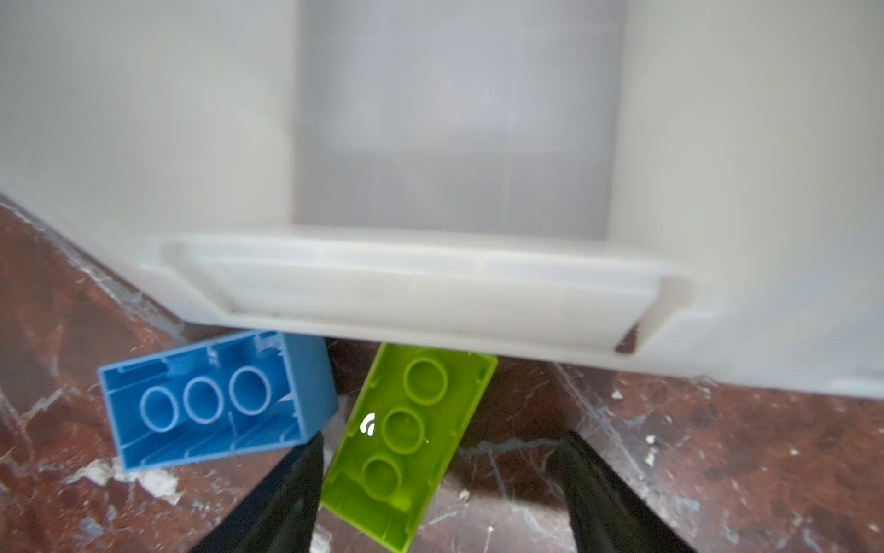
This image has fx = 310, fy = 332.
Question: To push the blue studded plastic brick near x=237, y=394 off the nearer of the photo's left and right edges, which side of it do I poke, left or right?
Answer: right

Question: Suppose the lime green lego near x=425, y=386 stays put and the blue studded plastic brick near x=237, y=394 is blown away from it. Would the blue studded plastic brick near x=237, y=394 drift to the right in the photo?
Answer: no

